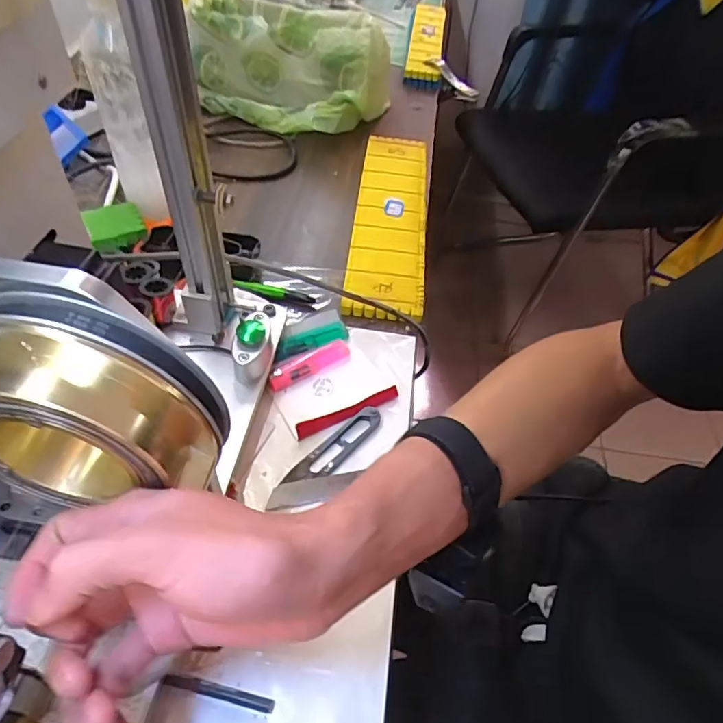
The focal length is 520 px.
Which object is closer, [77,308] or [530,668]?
[77,308]

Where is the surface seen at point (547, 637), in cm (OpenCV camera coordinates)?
(14.9, 22.1, 40.2)

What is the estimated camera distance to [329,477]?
0.386 m

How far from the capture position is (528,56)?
1093mm

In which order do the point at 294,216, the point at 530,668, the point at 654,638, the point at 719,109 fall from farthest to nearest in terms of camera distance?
1. the point at 719,109
2. the point at 294,216
3. the point at 530,668
4. the point at 654,638

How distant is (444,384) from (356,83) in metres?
0.732

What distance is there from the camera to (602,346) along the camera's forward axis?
1.103 feet

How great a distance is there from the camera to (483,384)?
312mm

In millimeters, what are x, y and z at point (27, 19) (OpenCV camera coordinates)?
(-188, -192, 301)

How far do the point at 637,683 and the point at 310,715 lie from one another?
0.623 feet

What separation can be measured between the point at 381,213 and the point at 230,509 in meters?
0.463

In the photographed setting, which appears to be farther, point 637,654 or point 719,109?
point 719,109

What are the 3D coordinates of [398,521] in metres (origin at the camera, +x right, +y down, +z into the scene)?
(0.017, 0.073, 0.233)

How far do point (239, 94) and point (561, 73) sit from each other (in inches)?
33.03

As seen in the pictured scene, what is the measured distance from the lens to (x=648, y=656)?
11.26 inches

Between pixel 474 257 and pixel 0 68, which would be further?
pixel 474 257

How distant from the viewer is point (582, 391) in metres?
0.307

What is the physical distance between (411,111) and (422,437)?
0.682 m

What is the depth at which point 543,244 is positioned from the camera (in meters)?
1.573

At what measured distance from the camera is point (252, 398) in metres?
0.417

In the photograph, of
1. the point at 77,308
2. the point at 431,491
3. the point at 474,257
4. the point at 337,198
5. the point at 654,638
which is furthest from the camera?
the point at 474,257

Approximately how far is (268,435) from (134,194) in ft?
1.041

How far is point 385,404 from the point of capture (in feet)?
1.435
